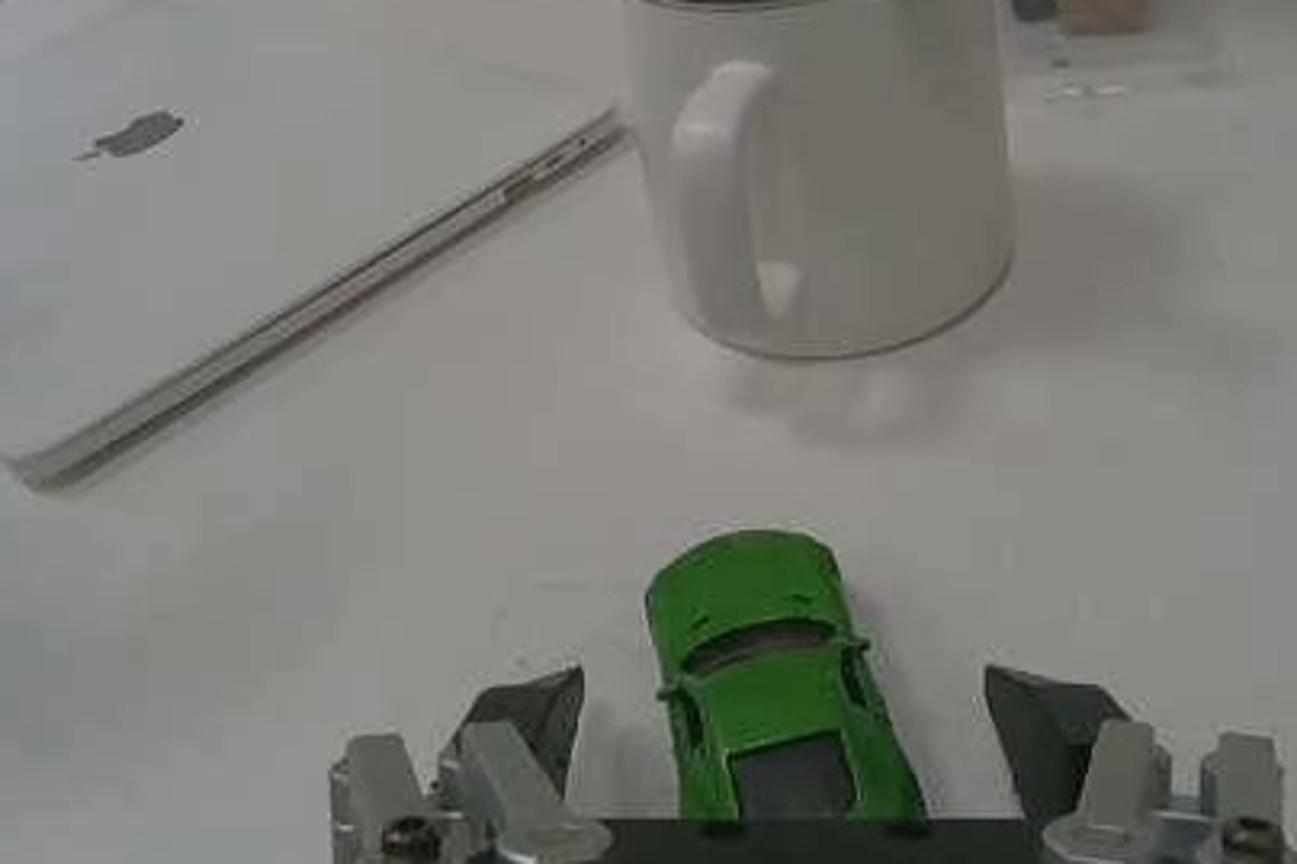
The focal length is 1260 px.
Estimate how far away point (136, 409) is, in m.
0.327
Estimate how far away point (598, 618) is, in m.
0.256
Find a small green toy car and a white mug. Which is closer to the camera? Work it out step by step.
Small green toy car: pixel (775, 688), depth ≈ 20.9 cm
White mug: pixel (820, 91), depth ≈ 26.4 cm
Compare the depths: 20.9 < 26.4
Closer to the camera: small green toy car
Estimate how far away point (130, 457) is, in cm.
32.4
